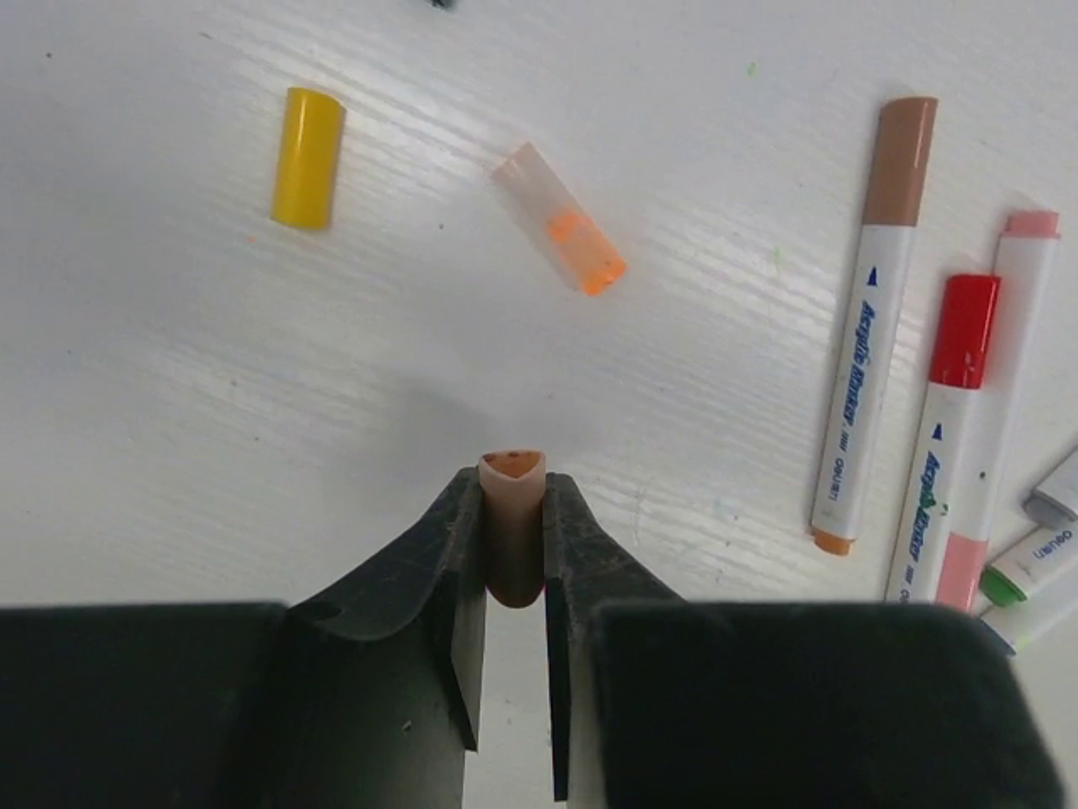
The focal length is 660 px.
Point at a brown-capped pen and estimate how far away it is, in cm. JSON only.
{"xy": [876, 319], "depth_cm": 17.3}
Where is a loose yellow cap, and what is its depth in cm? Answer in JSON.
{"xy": [307, 155], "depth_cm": 15.1}
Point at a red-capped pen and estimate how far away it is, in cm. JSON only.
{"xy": [944, 430], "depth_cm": 18.4}
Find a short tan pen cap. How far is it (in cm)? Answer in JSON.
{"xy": [512, 536], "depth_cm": 12.8}
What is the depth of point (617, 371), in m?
0.179
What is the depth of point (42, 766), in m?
0.030
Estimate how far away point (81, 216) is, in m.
0.157
